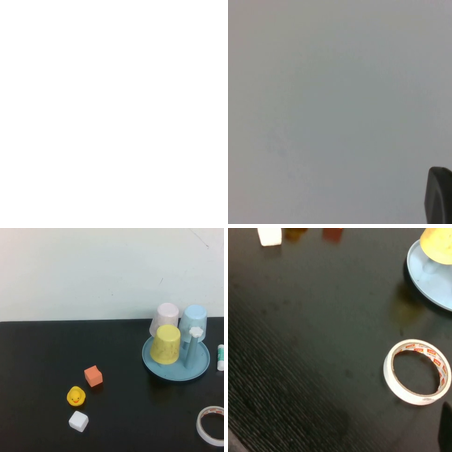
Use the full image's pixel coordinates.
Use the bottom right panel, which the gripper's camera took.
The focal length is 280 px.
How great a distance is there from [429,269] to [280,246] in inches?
9.80

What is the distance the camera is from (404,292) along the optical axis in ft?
1.498

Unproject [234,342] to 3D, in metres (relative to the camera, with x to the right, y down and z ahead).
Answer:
(-0.133, 0.004, 0.362)

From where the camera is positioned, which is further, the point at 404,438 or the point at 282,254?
the point at 282,254

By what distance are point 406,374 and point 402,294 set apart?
0.141 meters

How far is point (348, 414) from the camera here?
342 mm

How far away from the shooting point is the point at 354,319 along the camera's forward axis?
41.2 cm

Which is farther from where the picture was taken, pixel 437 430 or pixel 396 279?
pixel 396 279

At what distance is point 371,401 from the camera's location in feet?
1.165

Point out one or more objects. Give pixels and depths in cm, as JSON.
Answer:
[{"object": "tape roll", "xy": [418, 372], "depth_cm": 38.8}]

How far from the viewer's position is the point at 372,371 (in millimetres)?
376

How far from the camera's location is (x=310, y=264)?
44.9cm

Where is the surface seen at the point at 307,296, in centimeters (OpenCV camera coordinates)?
(-4.8, -6.4, 41.8)

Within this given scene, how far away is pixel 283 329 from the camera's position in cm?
38.4

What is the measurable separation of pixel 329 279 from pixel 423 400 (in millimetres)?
227

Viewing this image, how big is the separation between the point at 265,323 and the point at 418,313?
0.231 meters

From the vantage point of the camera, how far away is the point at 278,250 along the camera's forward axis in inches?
17.77
